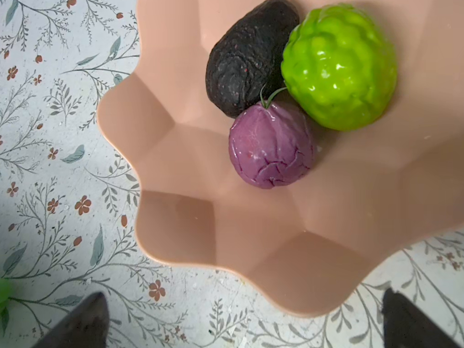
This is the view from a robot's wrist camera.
closer to the fingertips — the purple round fruit at x=270, y=133 or the black avocado?
(a) the purple round fruit
(b) the black avocado
a
Does the salmon-pink fruit bowl at x=404, y=179 need to move down or up in the image so that it reaches the black avocado?
(a) down
(b) up
b
Would moving the gripper left take it toward the salmon-pink fruit bowl at x=404, y=179?
(a) Yes
(b) No
b
